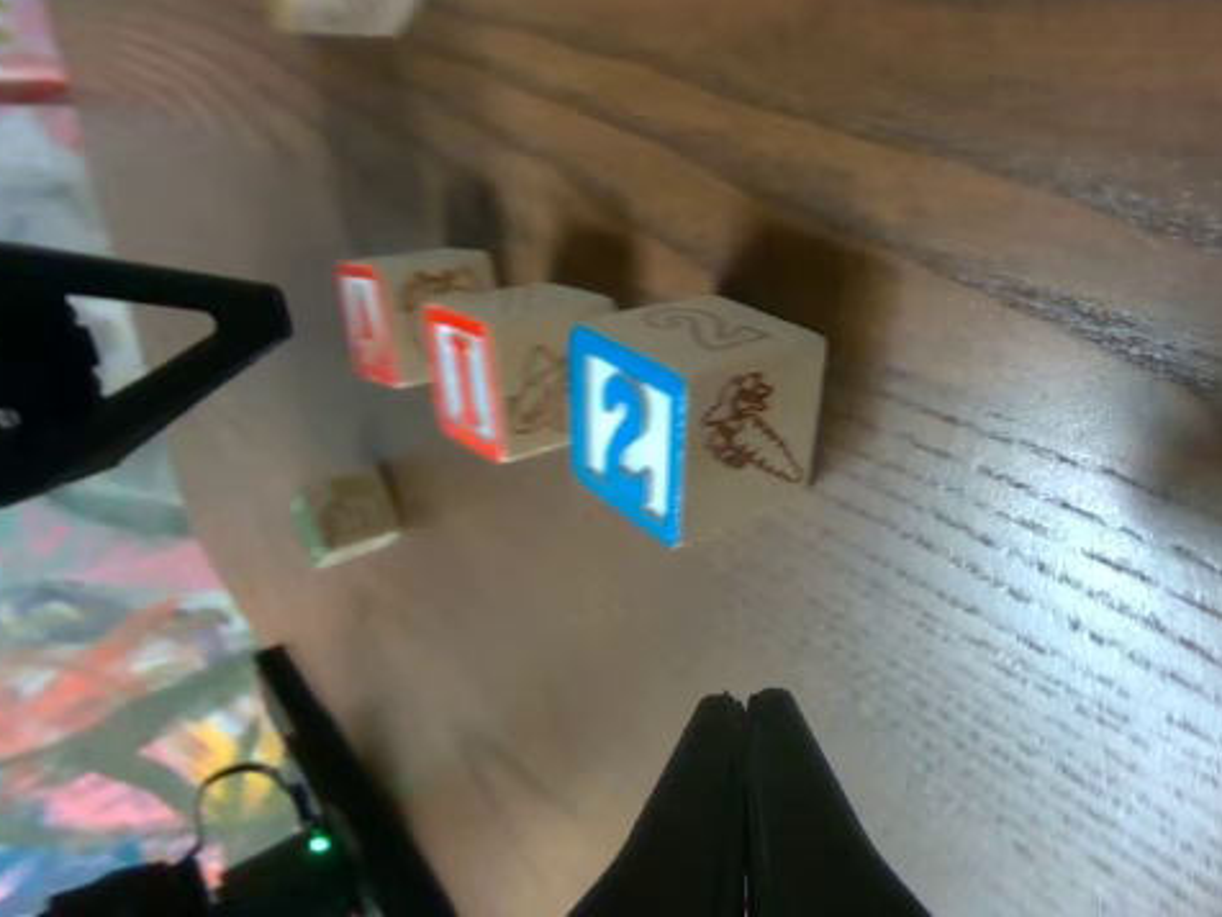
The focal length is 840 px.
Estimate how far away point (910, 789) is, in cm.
14.9
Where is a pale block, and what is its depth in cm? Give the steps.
Position in the image: (391, 286)
Endpoints: (413, 252), (429, 377)
Span in the image = sqrt((429 - 413)**2 + (377 - 252)**2) = 126 px
True span ~ 3.0 cm
Depth = focal length * true span / span in the image = 840 * 3.0 / 126 = 20.0 cm
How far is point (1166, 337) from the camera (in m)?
0.10
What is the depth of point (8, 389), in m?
0.20
